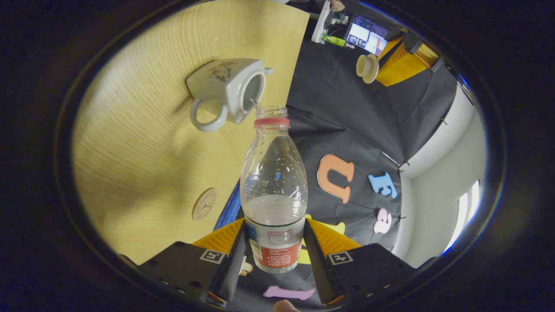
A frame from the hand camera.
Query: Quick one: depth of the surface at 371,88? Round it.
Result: 79 cm.
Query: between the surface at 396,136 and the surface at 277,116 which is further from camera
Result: The surface at 396,136.
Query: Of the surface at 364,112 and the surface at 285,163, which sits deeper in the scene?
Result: The surface at 364,112.
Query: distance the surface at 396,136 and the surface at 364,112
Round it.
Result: 51 cm.
